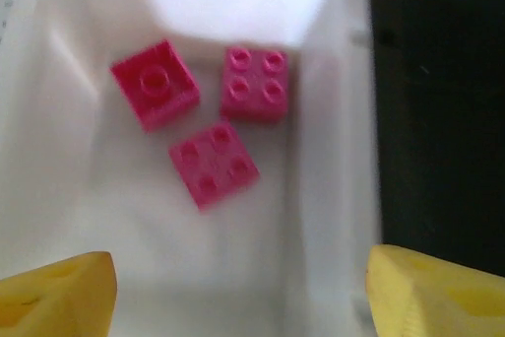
camera-frame move from the white tray at (253,280) to the pink brick at (214,164): 0.7 inches left, 2.2 inches up and 0.4 inches back
Vertical direction in the photo, the white tray at (253,280) to the black tray at (457,144): up.
The black tray at (457,144) lies, in relation to the white tray at (253,280), on the right side of it in the image.
